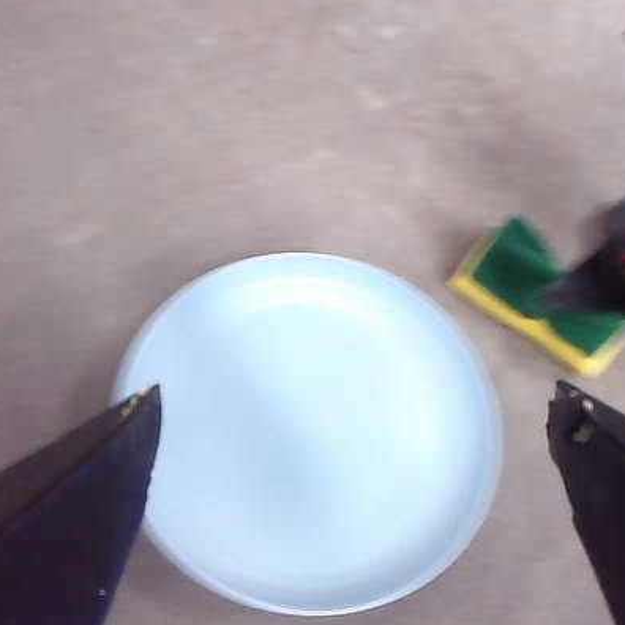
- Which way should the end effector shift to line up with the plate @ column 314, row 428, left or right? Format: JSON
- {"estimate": "left"}
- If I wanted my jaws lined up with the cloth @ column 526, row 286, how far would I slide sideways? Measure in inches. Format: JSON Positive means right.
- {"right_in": 4}
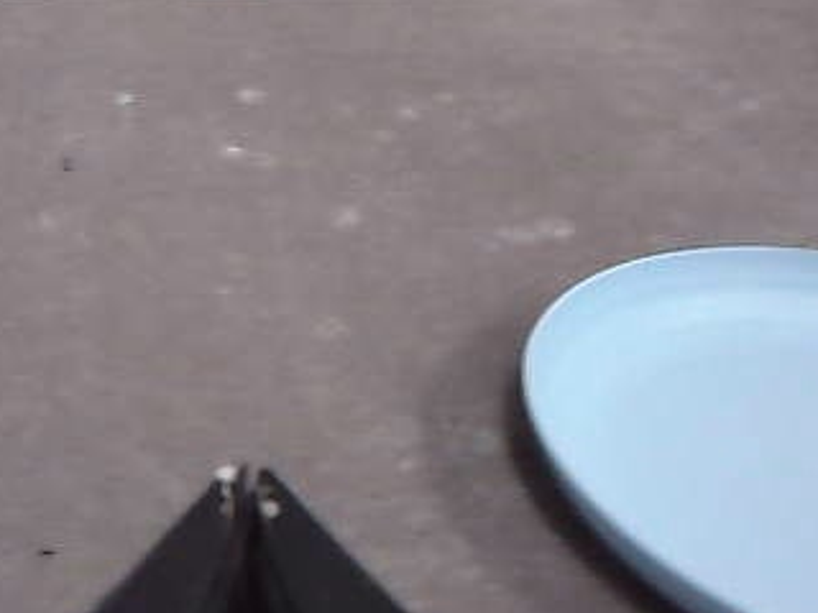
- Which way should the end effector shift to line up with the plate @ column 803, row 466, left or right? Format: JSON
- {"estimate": "right"}
